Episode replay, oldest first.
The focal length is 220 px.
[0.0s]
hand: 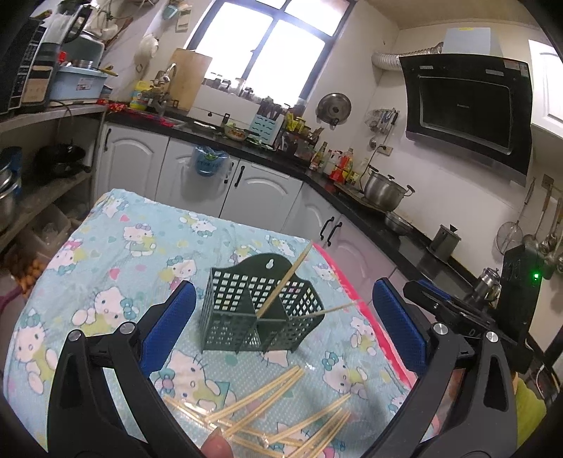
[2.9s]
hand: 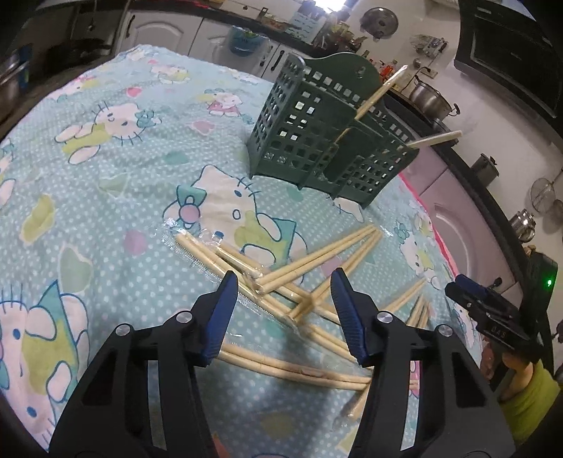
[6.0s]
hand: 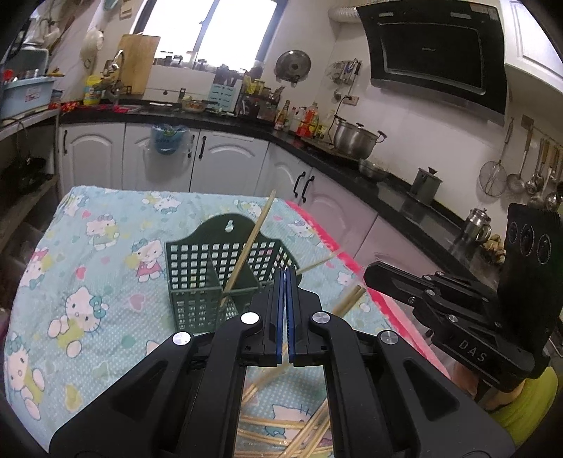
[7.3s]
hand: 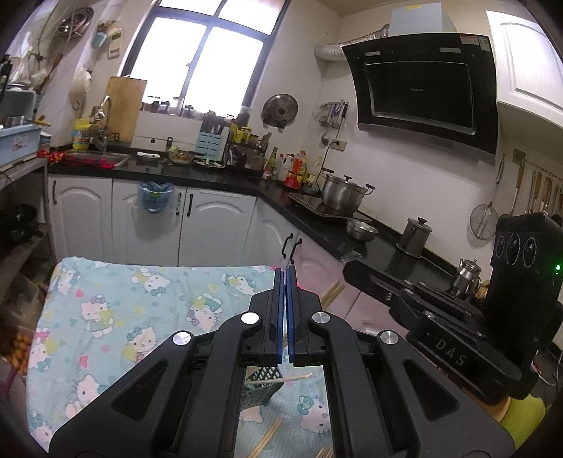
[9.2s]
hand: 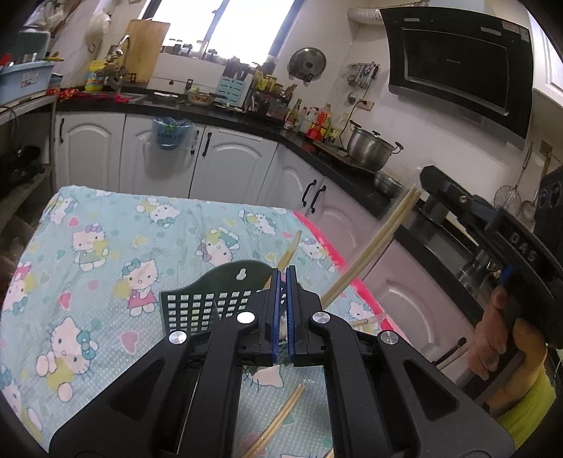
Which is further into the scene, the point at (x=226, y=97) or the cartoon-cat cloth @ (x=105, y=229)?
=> point at (x=226, y=97)
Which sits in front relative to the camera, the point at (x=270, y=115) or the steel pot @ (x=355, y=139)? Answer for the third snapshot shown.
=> steel pot @ (x=355, y=139)
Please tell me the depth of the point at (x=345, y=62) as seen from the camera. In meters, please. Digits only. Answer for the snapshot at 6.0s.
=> 1.332
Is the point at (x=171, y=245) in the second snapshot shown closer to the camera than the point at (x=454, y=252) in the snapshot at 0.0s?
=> yes
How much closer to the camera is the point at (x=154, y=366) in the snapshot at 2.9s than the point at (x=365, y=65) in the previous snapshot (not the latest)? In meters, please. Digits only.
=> 0.844
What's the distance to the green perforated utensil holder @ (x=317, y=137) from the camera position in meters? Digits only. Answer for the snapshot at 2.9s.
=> 0.190
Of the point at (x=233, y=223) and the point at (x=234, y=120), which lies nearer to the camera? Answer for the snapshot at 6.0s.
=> point at (x=233, y=223)
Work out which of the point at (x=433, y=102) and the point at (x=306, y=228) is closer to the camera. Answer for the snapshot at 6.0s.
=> point at (x=306, y=228)
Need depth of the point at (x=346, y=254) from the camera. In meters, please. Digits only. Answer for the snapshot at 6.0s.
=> 0.588
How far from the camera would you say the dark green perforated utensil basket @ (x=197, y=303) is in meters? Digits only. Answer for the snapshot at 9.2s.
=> 0.217
